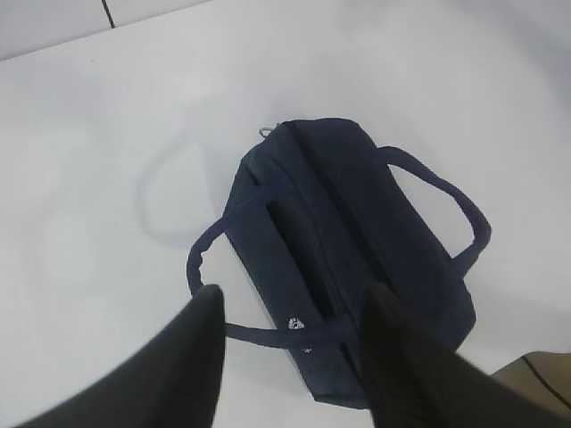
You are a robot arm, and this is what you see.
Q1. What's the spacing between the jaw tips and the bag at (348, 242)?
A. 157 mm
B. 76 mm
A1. A. 157 mm

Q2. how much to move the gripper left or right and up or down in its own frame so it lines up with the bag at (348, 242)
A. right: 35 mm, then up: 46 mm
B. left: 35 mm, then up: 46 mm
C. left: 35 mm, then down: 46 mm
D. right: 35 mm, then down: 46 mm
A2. D. right: 35 mm, then down: 46 mm

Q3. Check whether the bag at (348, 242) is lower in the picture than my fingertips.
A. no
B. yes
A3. A. no

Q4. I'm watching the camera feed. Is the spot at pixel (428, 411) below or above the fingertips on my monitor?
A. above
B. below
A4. B. below

